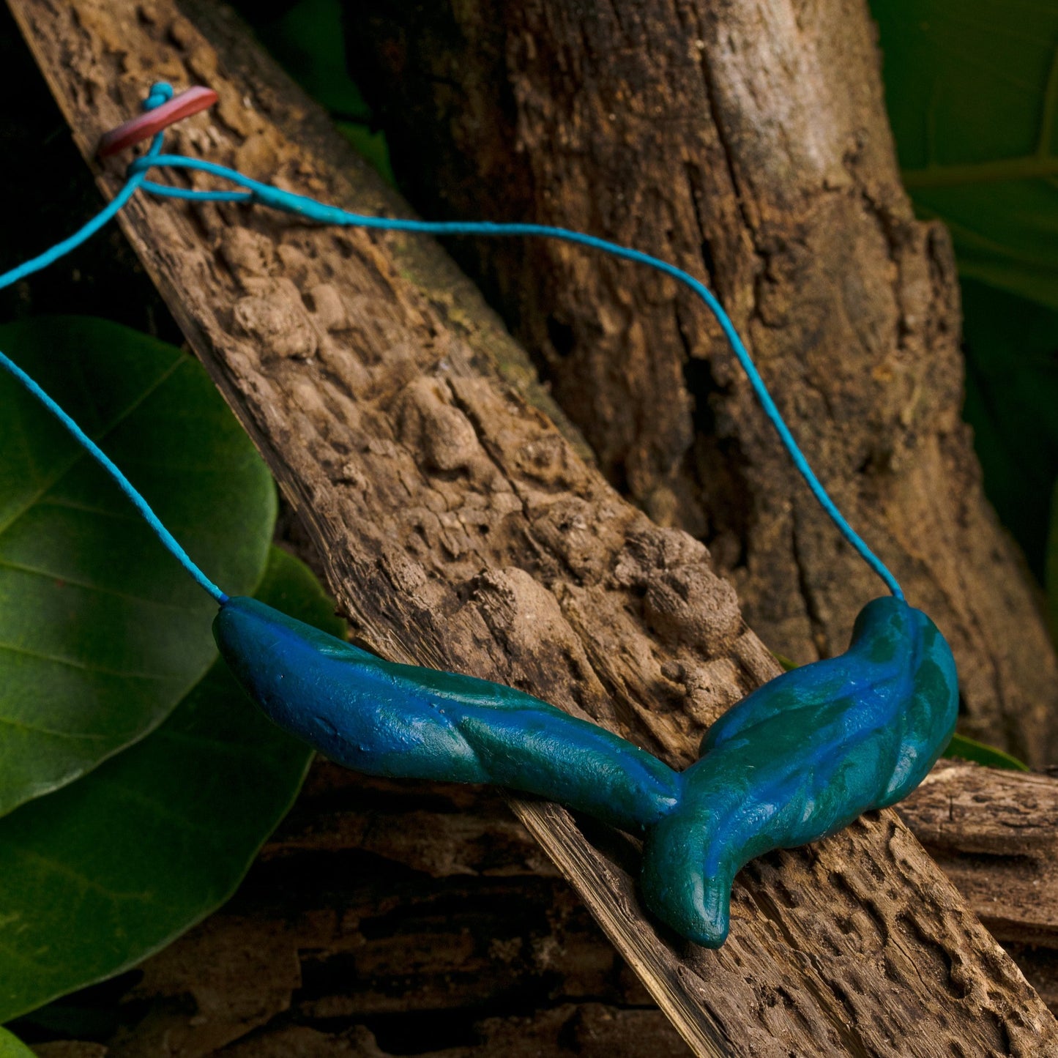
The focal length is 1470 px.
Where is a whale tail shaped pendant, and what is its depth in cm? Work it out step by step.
Location: (611, 777)
Edge pixels: (245, 687), (928, 767)
Apparent size = √((928 − 245)² + (767 − 687)²) = 688 px
Actual size ≈ 8.7 cm
Depth = focal length × actual size ÷ apparent size = 1470 × 8.7 ÷ 688 = 18.6 cm
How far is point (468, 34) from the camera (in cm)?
26.7
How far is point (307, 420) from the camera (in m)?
0.223
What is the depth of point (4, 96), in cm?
27.0
